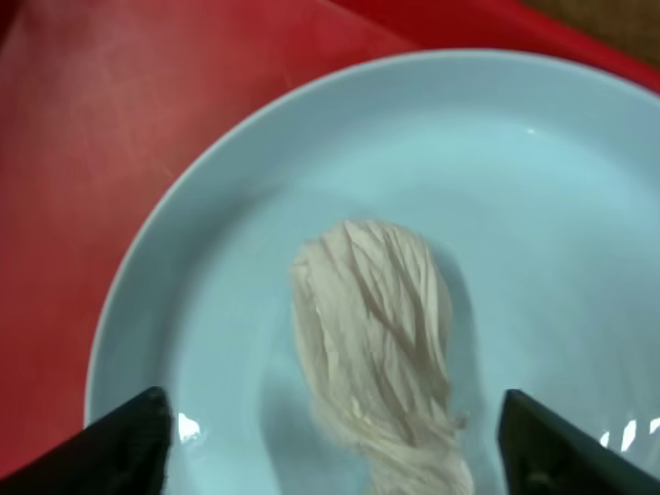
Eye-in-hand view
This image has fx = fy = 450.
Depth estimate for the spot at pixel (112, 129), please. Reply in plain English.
Measured from the camera, the spot at pixel (112, 129) is 141 millimetres away.
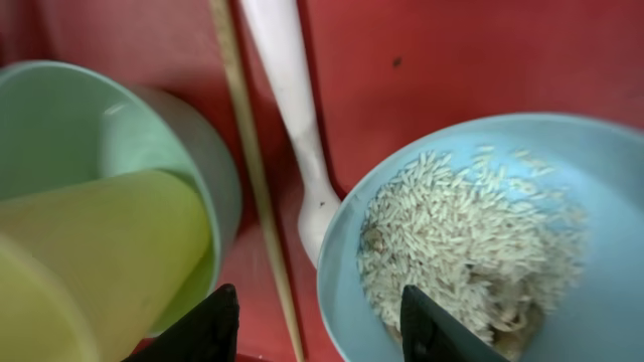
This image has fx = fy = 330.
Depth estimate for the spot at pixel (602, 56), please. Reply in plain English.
Measured from the camera, the spot at pixel (602, 56) is 118 millimetres away.
